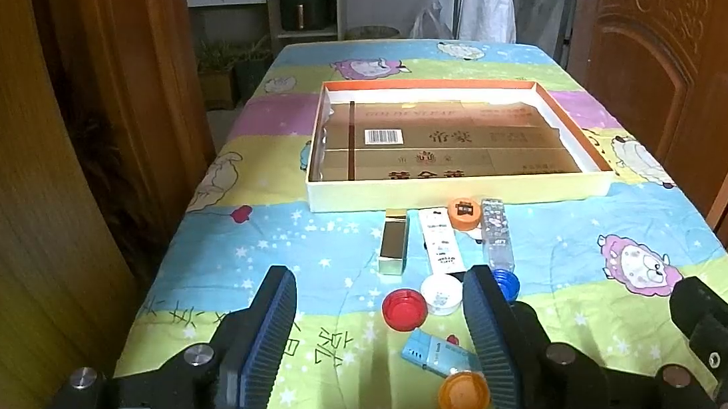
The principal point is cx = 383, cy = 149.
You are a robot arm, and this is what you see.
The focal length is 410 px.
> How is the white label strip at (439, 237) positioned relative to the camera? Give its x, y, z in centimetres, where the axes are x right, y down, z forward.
(4.7, 5.5, 32.6)
